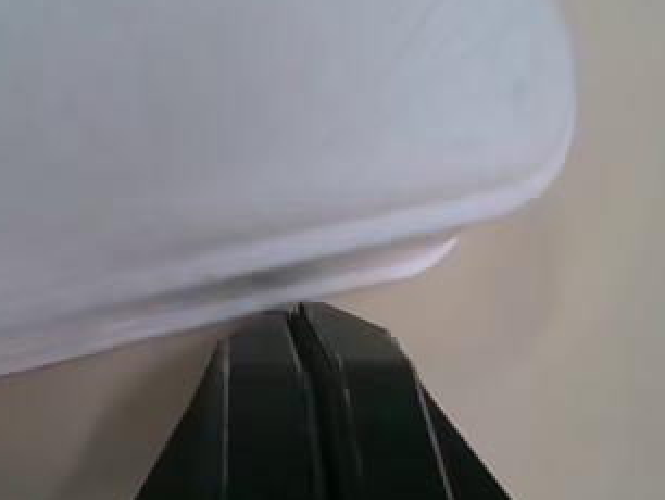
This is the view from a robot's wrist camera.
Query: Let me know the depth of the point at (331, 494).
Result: 62 mm
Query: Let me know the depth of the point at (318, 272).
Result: 92 mm
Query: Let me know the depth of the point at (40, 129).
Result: 81 mm
